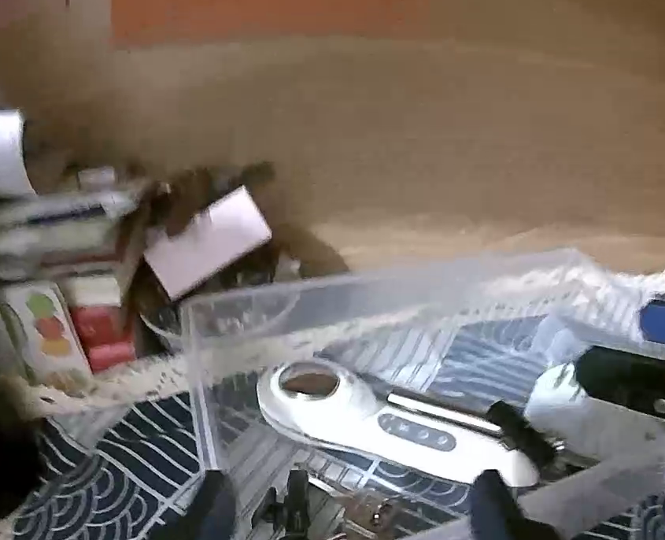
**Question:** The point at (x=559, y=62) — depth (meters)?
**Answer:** I'd estimate 0.329 m.

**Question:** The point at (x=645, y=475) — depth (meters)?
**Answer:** I'd estimate 0.176 m.

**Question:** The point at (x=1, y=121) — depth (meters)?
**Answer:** I'd estimate 0.172 m.

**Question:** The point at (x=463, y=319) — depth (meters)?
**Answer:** I'd estimate 0.342 m.

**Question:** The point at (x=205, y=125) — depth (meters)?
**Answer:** I'd estimate 0.312 m.

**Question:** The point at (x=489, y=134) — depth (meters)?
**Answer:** I'd estimate 0.355 m.

